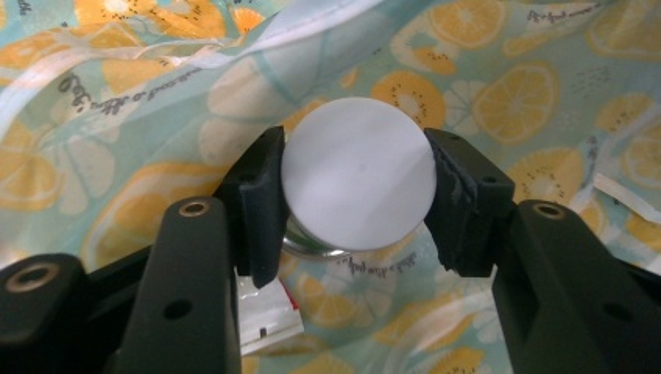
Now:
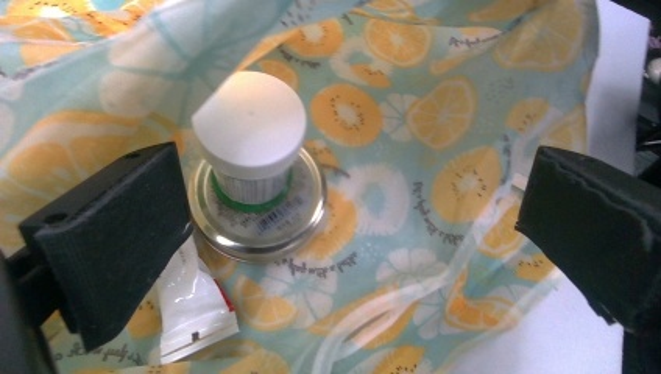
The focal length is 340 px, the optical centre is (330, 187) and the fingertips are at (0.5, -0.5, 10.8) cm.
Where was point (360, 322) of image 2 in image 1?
[425, 332]
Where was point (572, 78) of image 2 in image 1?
out of view
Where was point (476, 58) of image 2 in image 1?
[561, 39]
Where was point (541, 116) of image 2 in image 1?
[639, 113]
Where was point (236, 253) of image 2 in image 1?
[299, 253]
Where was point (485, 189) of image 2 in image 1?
[563, 196]
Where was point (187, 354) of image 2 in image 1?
[256, 349]
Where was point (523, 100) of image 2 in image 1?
[619, 96]
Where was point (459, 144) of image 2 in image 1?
[533, 139]
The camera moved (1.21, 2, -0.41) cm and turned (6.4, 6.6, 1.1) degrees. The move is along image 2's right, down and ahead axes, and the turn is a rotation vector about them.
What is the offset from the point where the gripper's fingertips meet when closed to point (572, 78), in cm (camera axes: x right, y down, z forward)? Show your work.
Same point in image 1: out of view, so can't triangulate
Depth by eye ≈ 18.1 cm
Right of the camera ≈ 13.1 cm
Down from the camera ≈ -5.9 cm
Offset = (right, down, depth) - fingertips = (13.1, -5.9, 18.1) - (0.5, -0.5, 10.8) = (12.6, -5.4, 7.3) cm
Is that point where the fingertips would close? no
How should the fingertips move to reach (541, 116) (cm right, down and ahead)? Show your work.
Same point in image 1: (639, 113)
Lens distortion: small
Corrected for the turn = (639, 113) rotated by (-6.4, -6.6, -1.1) degrees = (569, 152)
Shift in y = 152 - 116 = 36 px
Pixels from centre = 152 - 187 = -35 px
Depth = (focal length · move down - pixels from centre · move ahead) / shift = (340 · 2 - (-35) · (-0.41)) / 36 = (680 - 14.35) / 36 = 665.65 / 36 = 18.5 cm
Right of the camera = (x - centre x) · depth / focal length = (541 - 330) · 18.5 / 340 = 11.5 cm
Down from the camera = (y - centre y) · depth / focal length = (116 - 187) · 18.5 / 340 = -3.9 cm
Offset = (right, down, depth) - fingertips = (11.5, -3.9, 18.5) - (0.5, -0.5, 10.8) = (11.0, -3.4, 7.7) cm
Is that point where the fingertips would close? no
